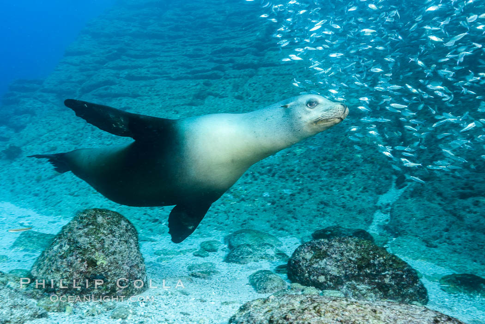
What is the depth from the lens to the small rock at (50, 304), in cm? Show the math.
Edges: (38, 304), (67, 304)
True span across the view ≈ 19.8 cm
Span in the image = 67 − 38 = 29 px
Focal length ≈ 270 px
Distance from the camera = focal length × true span ÷ span in the image = 270 × 19.8 ÷ 29 = 184.3 cm
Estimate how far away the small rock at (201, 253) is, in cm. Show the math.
Edges: (193, 252), (209, 255)
True span across the view ≈ 23.8 cm
Span in the image = √((209 − 193)² + (255 − 252)²) = 16 px
Distance from the camera = focal length × true span ÷ span in the image = 270 × 23.8 ÷ 16 = 401.6 cm
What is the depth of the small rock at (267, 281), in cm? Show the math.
Edges: (249, 281), (285, 281)
True span across the view ≈ 37.8 cm
Span in the image = 285 − 249 = 36 px
Distance from the camera = focal length × true span ÷ span in the image = 270 × 37.8 ÷ 36 = 283.5 cm
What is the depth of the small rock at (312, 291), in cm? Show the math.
Edges: (302, 290), (321, 291)
True span across the view ≈ 18.2 cm
Span in the image = √((321 − 302)² + (291 − 290)²) = 19 px
Distance from the camera = focal length × true span ÷ span in the image = 270 × 18.2 ÷ 19 = 258.6 cm
